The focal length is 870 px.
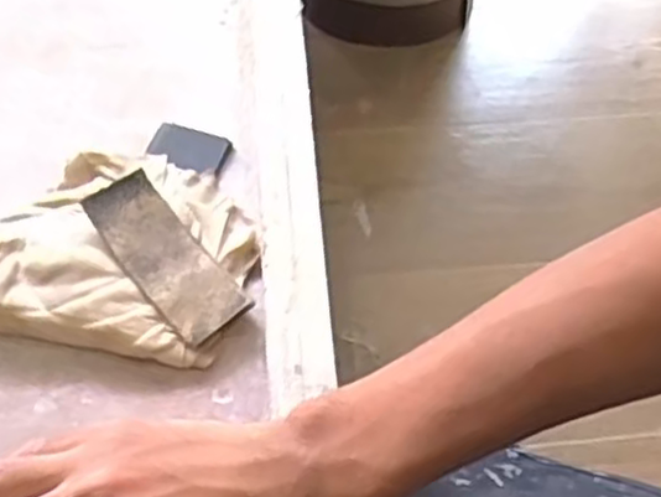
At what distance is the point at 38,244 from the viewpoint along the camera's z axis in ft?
1.691

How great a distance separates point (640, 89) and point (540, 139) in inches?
6.23

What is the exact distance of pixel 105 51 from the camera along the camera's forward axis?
63.2 centimetres

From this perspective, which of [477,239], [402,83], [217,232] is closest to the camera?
[217,232]

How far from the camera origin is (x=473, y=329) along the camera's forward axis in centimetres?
39.2

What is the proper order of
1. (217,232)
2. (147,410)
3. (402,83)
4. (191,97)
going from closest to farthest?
(147,410), (217,232), (191,97), (402,83)

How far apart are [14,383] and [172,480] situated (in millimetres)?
194

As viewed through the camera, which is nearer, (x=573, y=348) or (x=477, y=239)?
(x=573, y=348)

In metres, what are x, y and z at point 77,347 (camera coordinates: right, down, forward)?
(-0.145, 0.057, 0.506)

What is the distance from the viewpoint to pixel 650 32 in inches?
44.74

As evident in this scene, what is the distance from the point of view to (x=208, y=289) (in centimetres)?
51.7

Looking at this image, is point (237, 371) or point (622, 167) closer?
point (237, 371)

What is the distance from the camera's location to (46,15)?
637mm

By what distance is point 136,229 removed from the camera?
52.4 cm

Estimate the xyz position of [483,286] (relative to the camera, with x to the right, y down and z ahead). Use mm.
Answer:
(167, 42, 942)

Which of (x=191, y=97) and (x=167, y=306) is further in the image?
(x=191, y=97)

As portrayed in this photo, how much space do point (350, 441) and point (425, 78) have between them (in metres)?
0.797

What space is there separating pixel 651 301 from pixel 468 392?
8.9 centimetres

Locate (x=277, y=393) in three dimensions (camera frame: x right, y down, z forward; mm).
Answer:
(-27, 76, 459)

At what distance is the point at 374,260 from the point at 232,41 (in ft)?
1.262

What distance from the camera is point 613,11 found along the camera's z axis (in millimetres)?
1158

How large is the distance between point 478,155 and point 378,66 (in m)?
0.189

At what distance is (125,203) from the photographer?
1.732ft
